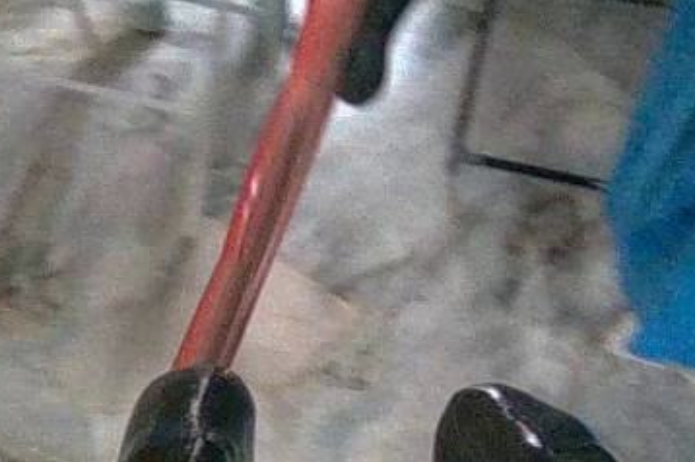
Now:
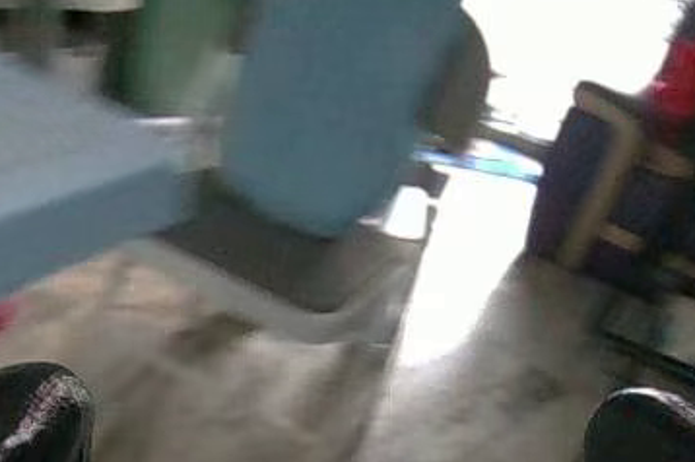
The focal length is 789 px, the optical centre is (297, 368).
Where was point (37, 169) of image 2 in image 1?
out of view
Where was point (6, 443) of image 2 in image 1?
on the gripper
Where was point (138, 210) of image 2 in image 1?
out of view
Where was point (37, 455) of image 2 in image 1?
on the gripper
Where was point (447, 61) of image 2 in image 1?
out of view
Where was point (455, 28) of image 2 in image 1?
out of view
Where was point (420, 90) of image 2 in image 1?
out of view
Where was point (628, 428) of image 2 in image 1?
on the gripper
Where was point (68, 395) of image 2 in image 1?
on the gripper
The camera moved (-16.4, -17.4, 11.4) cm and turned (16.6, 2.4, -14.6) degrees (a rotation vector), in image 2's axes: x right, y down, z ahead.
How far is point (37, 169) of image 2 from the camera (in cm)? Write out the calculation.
Match in image 1: out of view, so can't triangulate
Depth by eye ≈ 40.5 cm
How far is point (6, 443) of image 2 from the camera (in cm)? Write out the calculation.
Match in image 1: it moves with the camera, so can't triangulate
Depth by eye ≈ 7.6 cm
